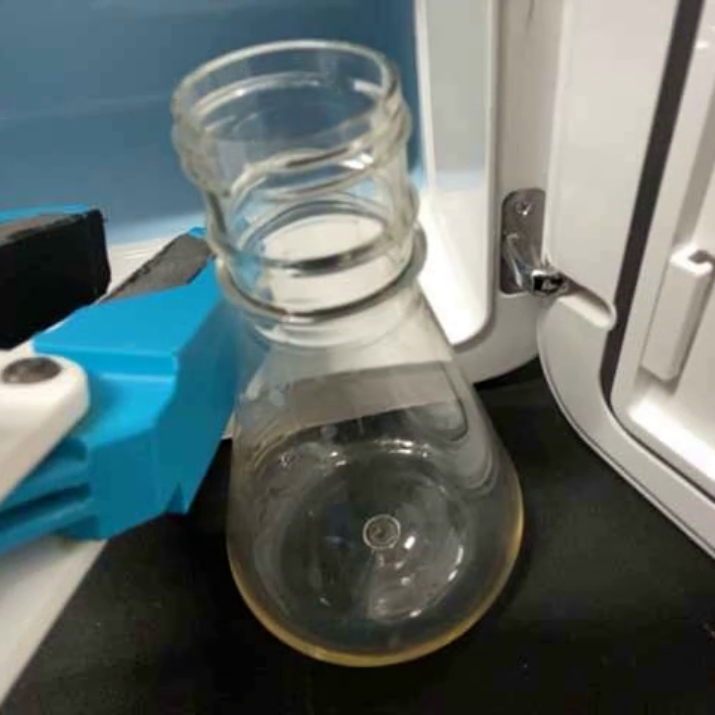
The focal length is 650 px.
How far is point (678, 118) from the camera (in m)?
0.129
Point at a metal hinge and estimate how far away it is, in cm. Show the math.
Position in the image: (526, 274)
Edge pixels: (535, 189), (535, 294)
Span in pixels = 294 - 189 = 105 px
Real span ~ 2.8 cm
Distance from the camera = focal length * real span / span in pixels = 650 * 2.8 / 105 = 17.3 cm
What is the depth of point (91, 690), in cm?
16.8
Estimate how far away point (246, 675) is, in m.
0.167
